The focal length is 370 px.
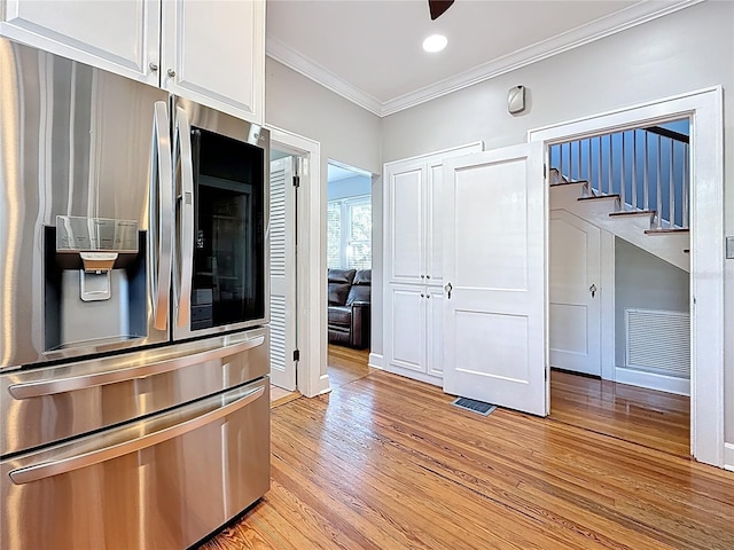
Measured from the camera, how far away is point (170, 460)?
1342mm

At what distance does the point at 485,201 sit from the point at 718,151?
139 cm

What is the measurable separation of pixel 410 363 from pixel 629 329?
2.12 metres

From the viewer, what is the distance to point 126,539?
48.7 inches

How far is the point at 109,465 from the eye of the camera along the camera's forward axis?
1.19 meters

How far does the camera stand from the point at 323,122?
10.7 feet

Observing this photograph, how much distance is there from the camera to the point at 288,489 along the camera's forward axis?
191cm

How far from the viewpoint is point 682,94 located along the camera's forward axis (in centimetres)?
228

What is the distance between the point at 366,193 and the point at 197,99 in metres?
4.97

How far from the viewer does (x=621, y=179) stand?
3748mm

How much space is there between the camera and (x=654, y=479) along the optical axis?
2018mm

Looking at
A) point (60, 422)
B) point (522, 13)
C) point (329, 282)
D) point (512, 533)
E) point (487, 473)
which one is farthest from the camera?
point (329, 282)

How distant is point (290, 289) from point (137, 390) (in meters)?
1.99

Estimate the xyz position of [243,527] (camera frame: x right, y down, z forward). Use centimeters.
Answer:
(-54, 110, 163)

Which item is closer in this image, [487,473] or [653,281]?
[487,473]

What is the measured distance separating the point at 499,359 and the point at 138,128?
278 centimetres

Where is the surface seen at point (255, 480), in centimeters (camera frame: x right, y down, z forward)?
(-50, 92, 168)

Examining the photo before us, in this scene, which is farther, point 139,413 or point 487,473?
point 487,473

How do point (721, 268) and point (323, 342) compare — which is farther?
point (323, 342)

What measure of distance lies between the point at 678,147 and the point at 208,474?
4853mm

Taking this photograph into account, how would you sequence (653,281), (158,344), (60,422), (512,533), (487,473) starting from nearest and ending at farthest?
(60,422) < (158,344) < (512,533) < (487,473) < (653,281)

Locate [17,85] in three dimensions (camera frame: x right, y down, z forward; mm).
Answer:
(-961, -522, 1031)

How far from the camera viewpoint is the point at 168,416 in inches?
52.6
